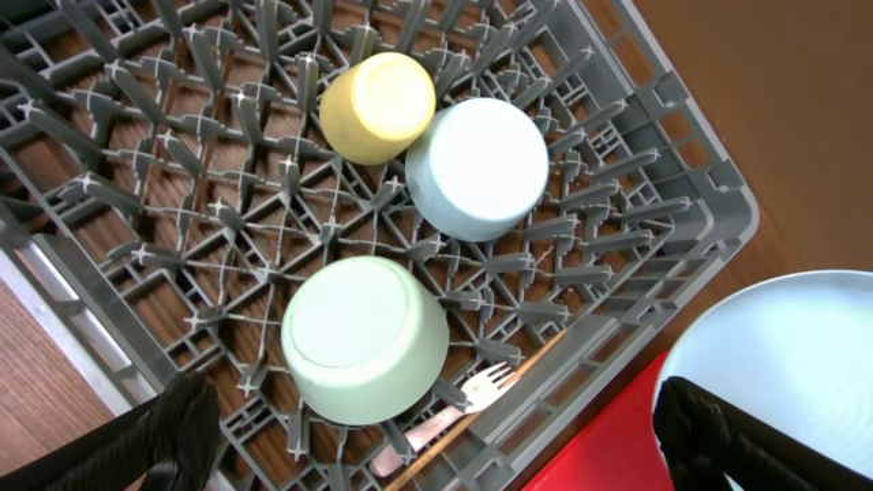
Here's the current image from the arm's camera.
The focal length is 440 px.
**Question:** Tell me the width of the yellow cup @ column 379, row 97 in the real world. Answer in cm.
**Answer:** Somewhere near 6.0 cm.

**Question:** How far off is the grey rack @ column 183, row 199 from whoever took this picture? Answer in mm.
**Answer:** Maybe 352 mm.

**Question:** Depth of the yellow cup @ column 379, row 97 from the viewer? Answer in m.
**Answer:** I'd say 0.285 m.

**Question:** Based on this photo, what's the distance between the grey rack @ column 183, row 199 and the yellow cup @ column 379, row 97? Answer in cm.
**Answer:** Roughly 18.8 cm in a straight line.

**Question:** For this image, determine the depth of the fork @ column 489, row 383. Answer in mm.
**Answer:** Depth: 347 mm.

